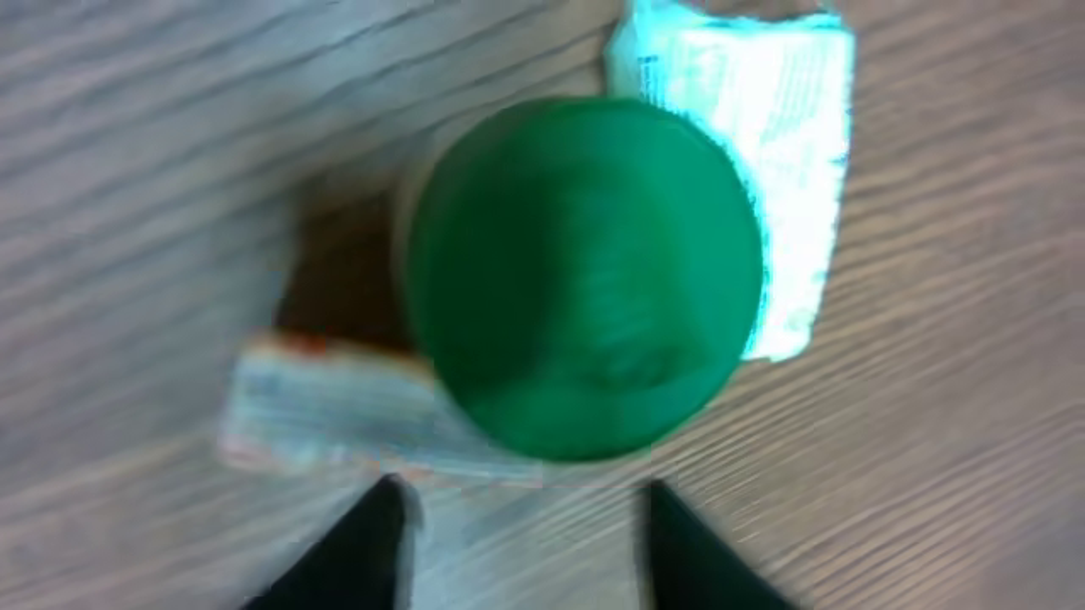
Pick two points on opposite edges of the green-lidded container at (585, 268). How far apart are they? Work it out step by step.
Real size ≈ 6.4 cm
Opposite edges: (582, 99), (582, 460)
Apparent size = 460 - 99 = 361 px
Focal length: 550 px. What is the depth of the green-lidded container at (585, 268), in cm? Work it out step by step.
Depth = focal length · real size / apparent size = 550 · 6.4 / 361 = 9.8 cm
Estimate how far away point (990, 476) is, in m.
0.281
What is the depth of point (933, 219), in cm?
22.3
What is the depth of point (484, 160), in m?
0.088
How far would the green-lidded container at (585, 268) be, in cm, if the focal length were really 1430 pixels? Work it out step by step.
Depth = focal length · real size / apparent size = 1430 · 6.4 / 361 = 25.4 cm
